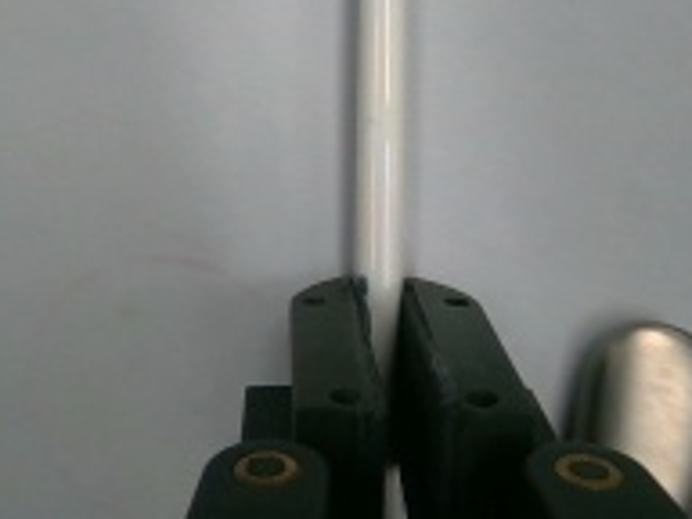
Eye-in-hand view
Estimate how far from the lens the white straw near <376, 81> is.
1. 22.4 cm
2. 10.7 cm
2. 10.7 cm
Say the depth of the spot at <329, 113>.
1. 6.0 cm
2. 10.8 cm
2. 10.8 cm
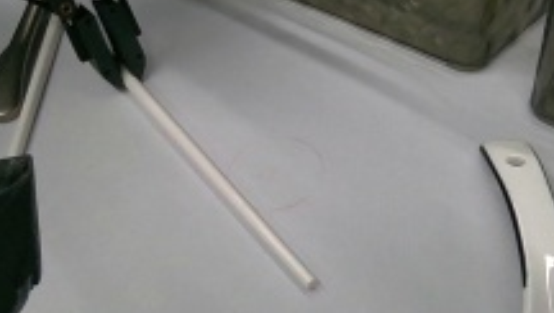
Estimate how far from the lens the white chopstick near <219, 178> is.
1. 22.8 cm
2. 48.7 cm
1. 22.8 cm
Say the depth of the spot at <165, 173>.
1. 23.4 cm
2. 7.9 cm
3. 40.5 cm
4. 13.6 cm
1. 23.4 cm
